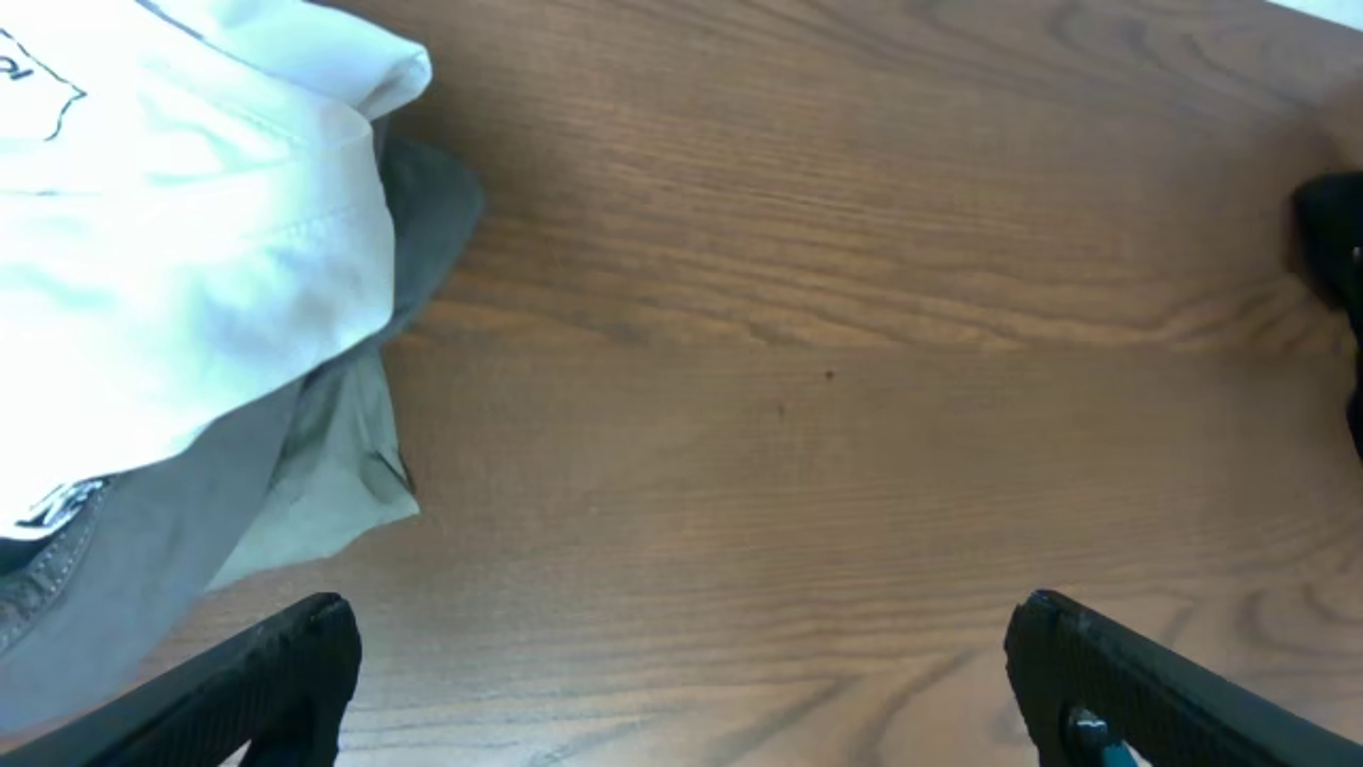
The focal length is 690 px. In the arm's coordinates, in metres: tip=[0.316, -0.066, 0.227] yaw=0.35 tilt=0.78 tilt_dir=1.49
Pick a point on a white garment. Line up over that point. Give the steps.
White garment: pixel (196, 224)
Spot straight below the gripper: (481, 573)
Error right in the picture ~ -0.093 m
Error up in the picture ~ 0.092 m
Picture right, in the arm's axes = (cos(yaw), sin(yaw)) = (cos(0.35), sin(0.35)) = (0.939, 0.343)
Picture up, in the arm's axes = (-sin(yaw), cos(yaw)) = (-0.343, 0.939)
Move = error right * picture right + error up * picture up = -0.093 * (0.939, 0.343) + 0.092 * (-0.343, 0.939) = (-0.119, 0.054) m
New position = tip + move = (0.316, -0.066) + (-0.119, 0.054) = (0.197, -0.012) m
Length of the move = sqrt((-0.119)**2 + 0.054**2) = 0.131 m
Already lined up (within 0.02 m)? 0.131 >= 0.02, so no
